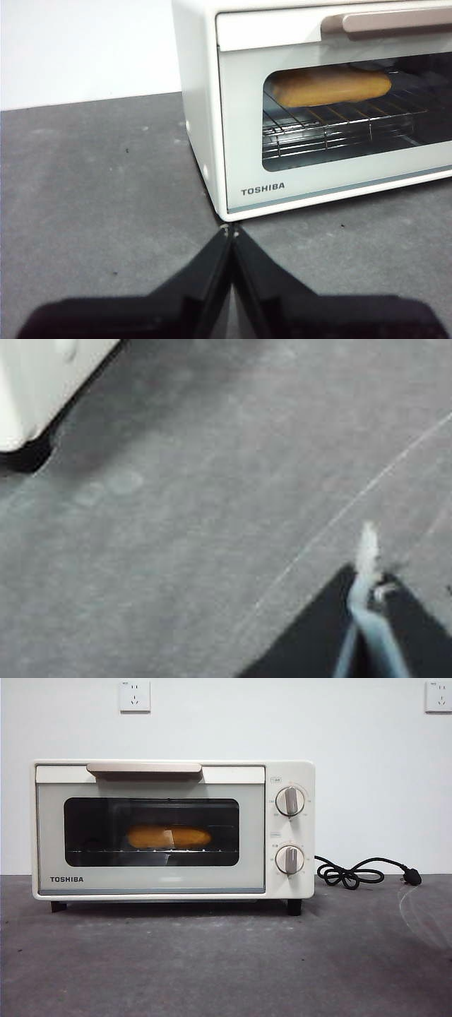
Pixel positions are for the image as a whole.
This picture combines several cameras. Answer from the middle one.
pixel (189, 569) depth estimate (cm): 31
pixel (248, 483) z distance from camera (cm): 35
lens-to-pixel (286, 645) distance (cm): 10
farther object (pixel (393, 580) | pixel (430, 360)): pixel (430, 360)
pixel (28, 431) camera depth (cm): 33
pixel (153, 409) depth (cm): 40
